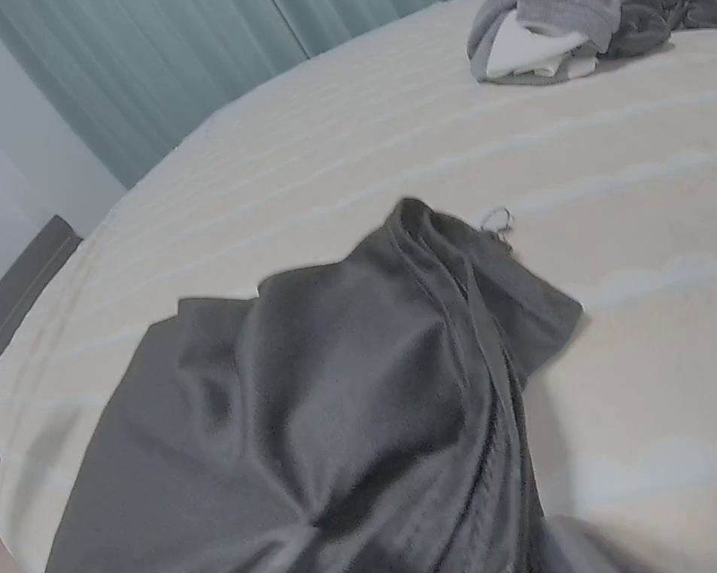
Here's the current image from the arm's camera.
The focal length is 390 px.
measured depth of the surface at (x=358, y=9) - 139 centimeters
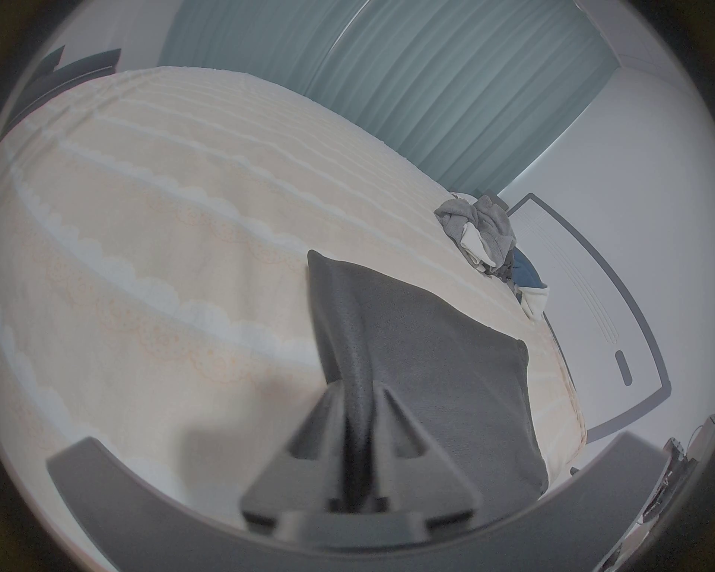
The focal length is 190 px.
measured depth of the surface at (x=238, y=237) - 11 centimeters
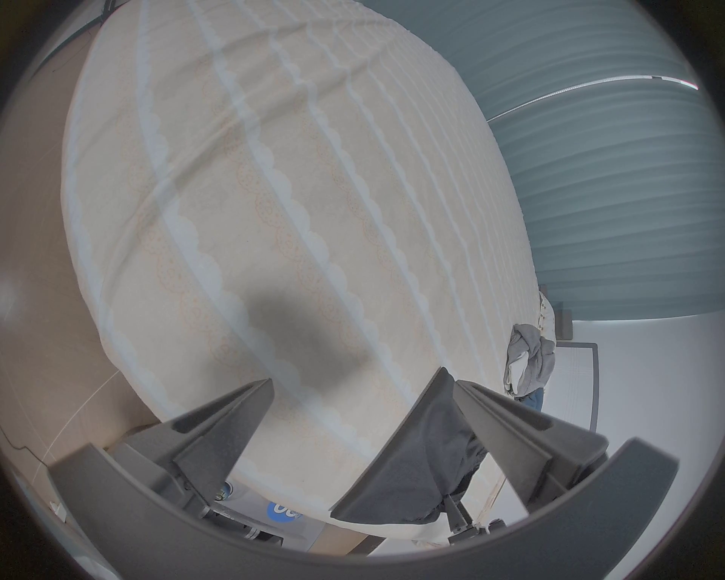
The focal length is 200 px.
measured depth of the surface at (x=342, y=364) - 16 centimeters
